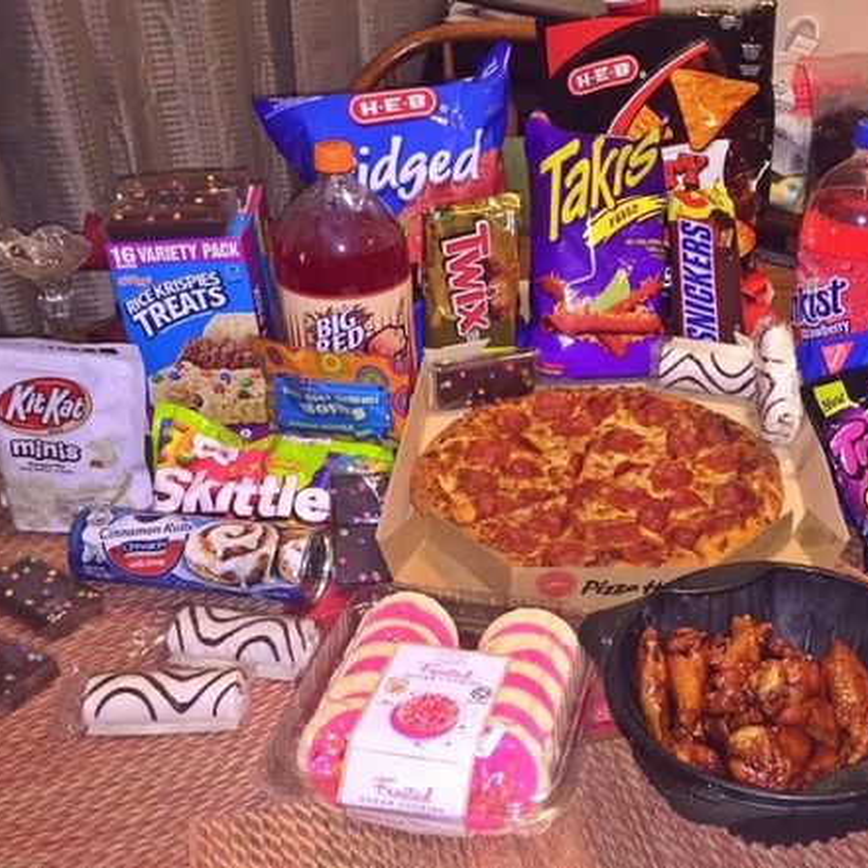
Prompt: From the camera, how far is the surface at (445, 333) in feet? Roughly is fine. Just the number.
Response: 5

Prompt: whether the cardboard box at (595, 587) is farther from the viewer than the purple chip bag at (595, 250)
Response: no

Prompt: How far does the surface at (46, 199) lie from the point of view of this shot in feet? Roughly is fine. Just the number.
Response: 5

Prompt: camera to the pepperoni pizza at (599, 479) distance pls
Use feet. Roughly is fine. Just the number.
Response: 4

